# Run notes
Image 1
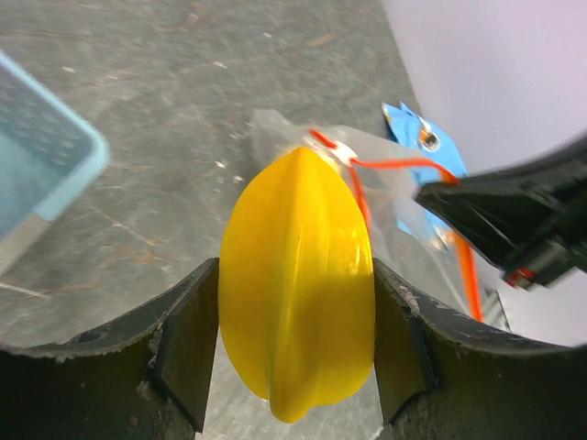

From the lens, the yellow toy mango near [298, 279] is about 0.106 m away.
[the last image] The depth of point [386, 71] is 0.686 m.
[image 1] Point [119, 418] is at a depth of 0.063 m.
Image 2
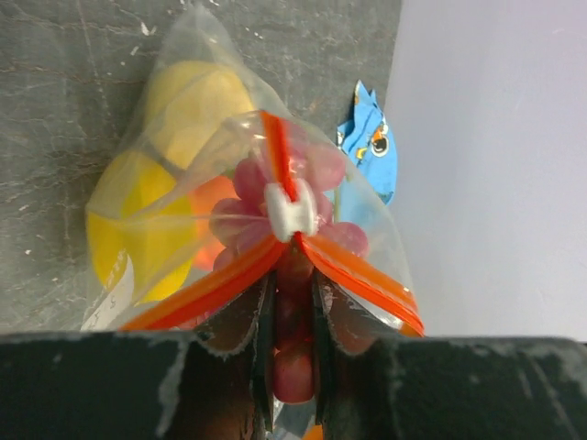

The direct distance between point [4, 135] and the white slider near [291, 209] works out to 0.179 m.
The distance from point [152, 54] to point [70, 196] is 0.115 m.
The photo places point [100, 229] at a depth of 0.229 m.
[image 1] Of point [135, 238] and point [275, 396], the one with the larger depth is point [135, 238].
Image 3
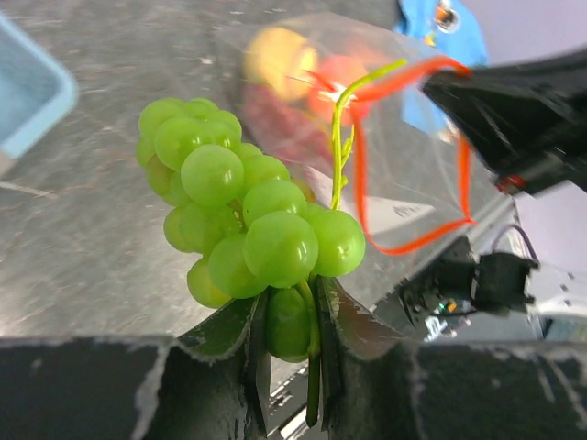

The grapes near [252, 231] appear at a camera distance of 0.104 m.
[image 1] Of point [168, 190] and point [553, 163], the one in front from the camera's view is point [553, 163].
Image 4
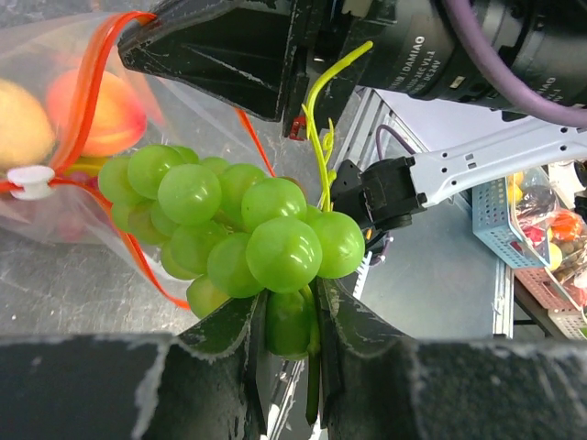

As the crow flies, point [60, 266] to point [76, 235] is 0.031 m.
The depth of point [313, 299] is 0.110 m.
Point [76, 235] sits 0.331 m from the camera.
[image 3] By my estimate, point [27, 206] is 0.289 m from the camera.
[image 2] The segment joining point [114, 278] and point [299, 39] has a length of 0.319 m.
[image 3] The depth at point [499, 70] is 0.221 m.
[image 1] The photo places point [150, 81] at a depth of 0.360 m.
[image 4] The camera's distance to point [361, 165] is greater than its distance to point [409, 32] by 0.514 m.
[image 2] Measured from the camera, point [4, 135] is 0.191 m away.
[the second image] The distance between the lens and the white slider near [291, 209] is 0.114 m.
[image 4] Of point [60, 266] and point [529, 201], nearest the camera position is point [60, 266].
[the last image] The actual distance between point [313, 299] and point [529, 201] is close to 0.842 m.
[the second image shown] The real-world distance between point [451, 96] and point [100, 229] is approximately 0.628 m.
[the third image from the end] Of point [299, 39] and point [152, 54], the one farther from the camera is point [299, 39].
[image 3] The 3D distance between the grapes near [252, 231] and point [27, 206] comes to 0.279 m.
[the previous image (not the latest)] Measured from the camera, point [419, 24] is 0.566 m away.
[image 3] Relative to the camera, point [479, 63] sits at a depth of 0.608 m.
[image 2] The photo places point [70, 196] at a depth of 0.226 m.
